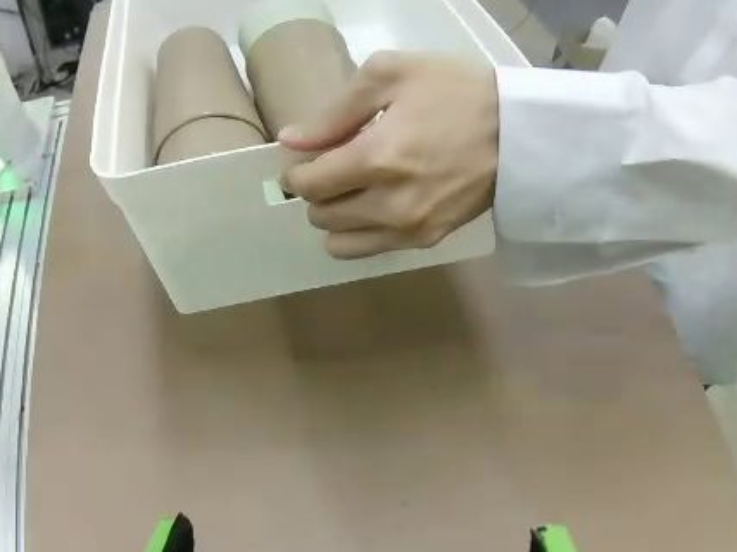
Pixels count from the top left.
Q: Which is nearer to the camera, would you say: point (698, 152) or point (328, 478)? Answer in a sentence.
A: Point (698, 152) is closest.
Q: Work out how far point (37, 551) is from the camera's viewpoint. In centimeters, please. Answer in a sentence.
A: Point (37, 551) sits about 39.4 centimeters away.
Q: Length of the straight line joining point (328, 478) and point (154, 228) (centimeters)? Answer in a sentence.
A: It comes to 23.4 centimeters.
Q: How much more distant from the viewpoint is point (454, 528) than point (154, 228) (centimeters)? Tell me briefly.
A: by 9.5 centimeters
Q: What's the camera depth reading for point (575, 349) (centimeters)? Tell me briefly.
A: 54.3 centimeters from the camera.
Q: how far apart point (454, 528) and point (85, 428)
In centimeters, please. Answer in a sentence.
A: I'd say 30.9 centimeters.
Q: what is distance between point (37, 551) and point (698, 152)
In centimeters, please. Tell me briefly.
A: Roughly 51.9 centimeters.
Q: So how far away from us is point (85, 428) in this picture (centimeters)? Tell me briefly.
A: Around 46.3 centimeters.
